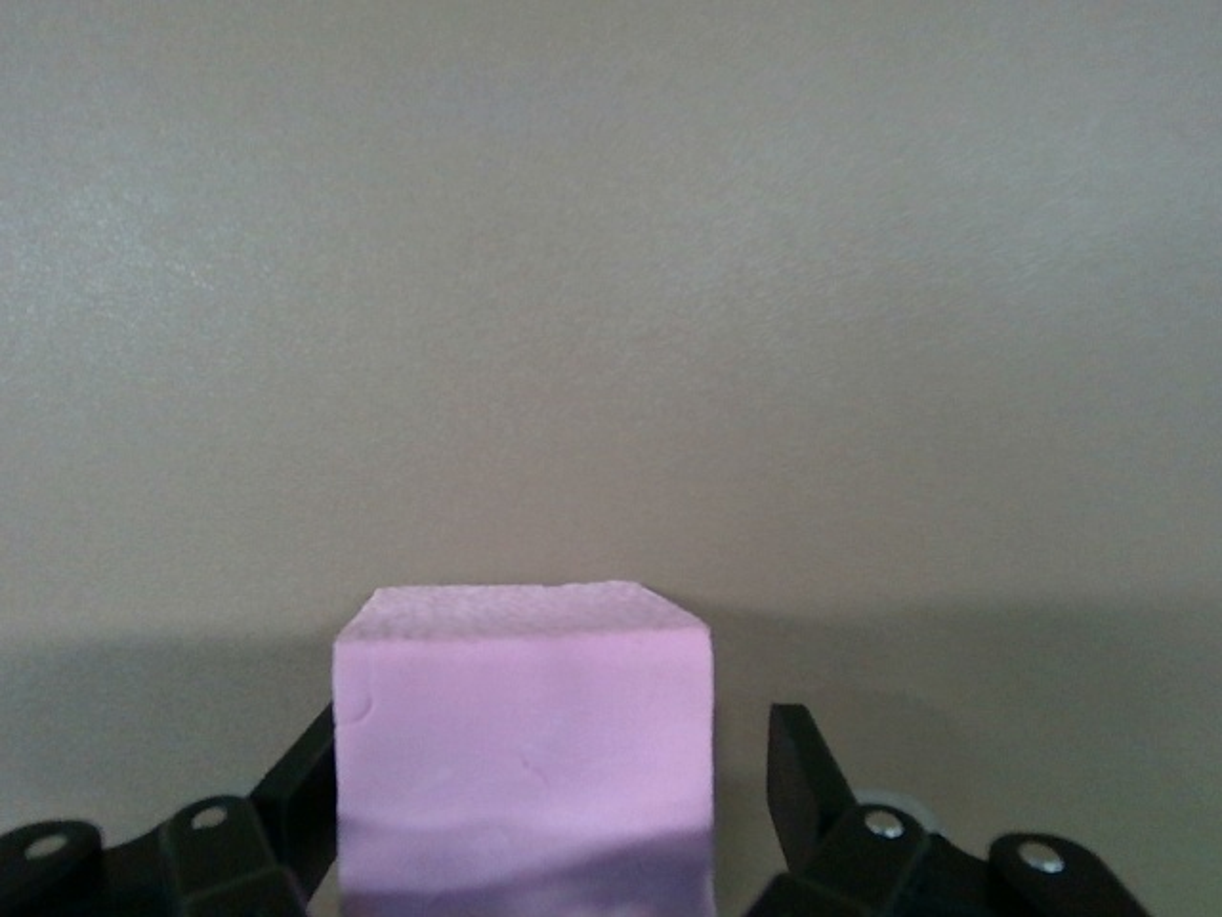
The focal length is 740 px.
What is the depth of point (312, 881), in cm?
12.4
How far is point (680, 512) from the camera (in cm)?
17.7
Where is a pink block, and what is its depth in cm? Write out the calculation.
Pixel: (524, 726)
Edge pixels: (337, 749), (711, 749)
Apparent size = 711 - 337 = 374 px
Real size ≈ 5.9 cm
Depth = focal length * real size / apparent size = 740 * 5.9 / 374 = 11.7 cm
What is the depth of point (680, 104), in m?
0.176
